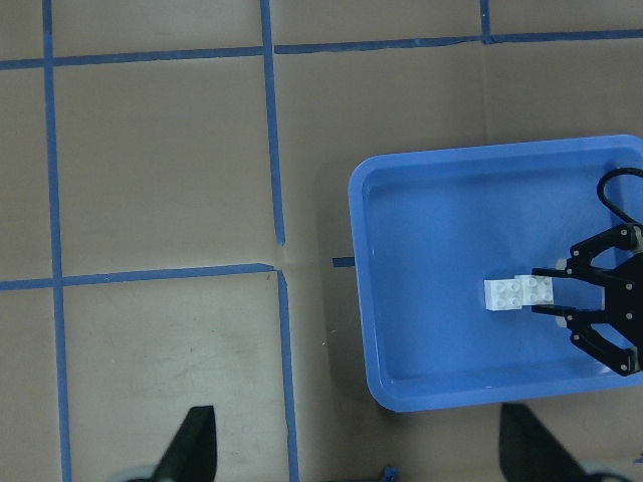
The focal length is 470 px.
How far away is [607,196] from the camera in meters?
0.519

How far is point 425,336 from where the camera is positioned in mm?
508

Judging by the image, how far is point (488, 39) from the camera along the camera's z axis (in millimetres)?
525

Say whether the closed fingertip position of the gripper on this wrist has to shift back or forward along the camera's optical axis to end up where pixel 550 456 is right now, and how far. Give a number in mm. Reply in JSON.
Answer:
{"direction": "back", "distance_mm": 46}

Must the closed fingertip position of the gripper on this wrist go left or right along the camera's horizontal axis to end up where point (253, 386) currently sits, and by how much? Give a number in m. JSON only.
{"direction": "left", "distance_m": 0.088}

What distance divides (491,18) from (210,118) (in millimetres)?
336

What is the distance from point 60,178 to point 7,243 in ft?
0.296

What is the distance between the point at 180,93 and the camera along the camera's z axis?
0.512 metres

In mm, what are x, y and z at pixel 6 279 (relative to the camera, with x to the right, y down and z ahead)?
(-341, 39, 499)

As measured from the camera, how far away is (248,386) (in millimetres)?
502

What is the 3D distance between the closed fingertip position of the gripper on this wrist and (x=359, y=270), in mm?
320

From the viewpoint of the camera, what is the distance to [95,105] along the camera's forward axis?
0.509 meters

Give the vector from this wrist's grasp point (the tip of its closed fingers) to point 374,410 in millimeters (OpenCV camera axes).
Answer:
(42, 124, 344)

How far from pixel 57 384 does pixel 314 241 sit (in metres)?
0.314

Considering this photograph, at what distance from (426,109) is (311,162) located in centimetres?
14.0

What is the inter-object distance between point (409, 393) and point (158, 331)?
0.901 feet

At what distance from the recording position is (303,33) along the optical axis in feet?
1.701

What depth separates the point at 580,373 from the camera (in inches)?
19.47

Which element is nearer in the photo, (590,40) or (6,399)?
(6,399)

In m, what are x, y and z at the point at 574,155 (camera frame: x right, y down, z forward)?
(0.270, -0.095, 0.502)

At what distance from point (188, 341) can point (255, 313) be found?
0.078 m

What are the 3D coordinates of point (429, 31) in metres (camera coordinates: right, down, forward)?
(0.118, -0.238, 0.523)

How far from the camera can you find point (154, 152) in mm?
509
